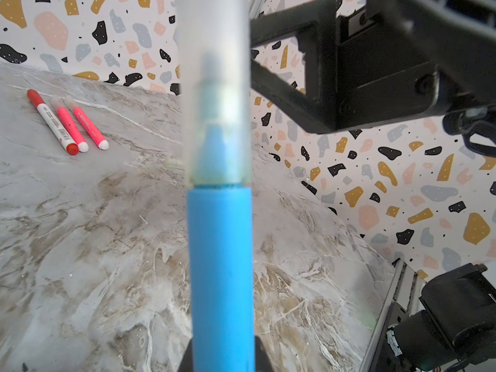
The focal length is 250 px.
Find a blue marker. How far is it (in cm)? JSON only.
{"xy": [213, 10], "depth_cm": 4.8}
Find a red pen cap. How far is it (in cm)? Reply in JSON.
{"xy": [34, 96], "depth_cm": 38.8}
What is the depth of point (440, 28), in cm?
6.7
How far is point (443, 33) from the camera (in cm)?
6.8
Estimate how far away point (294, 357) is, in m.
0.291
